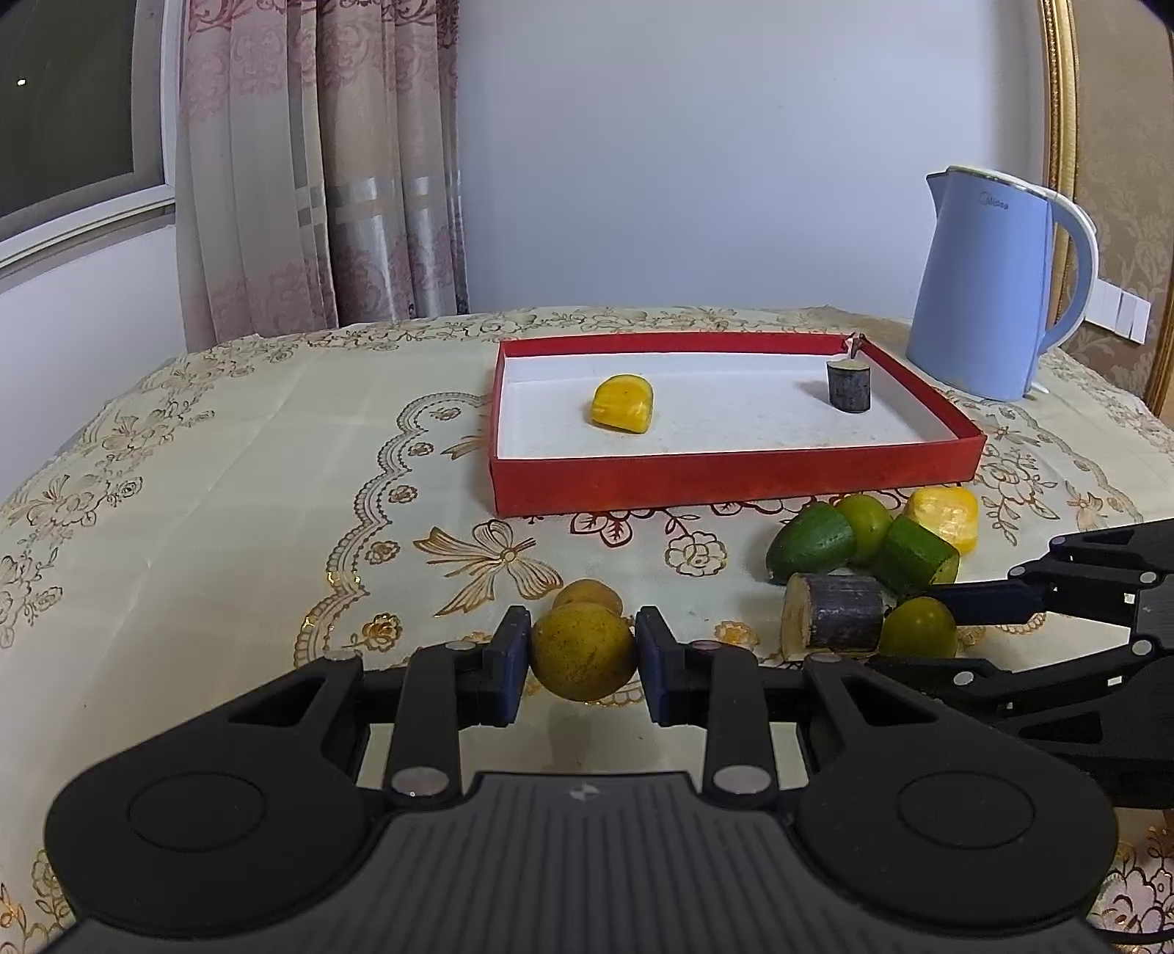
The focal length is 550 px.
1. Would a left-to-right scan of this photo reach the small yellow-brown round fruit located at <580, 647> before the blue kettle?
Yes
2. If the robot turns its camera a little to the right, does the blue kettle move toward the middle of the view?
Yes
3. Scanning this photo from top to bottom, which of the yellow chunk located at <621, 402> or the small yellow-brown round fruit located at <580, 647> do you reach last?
The small yellow-brown round fruit
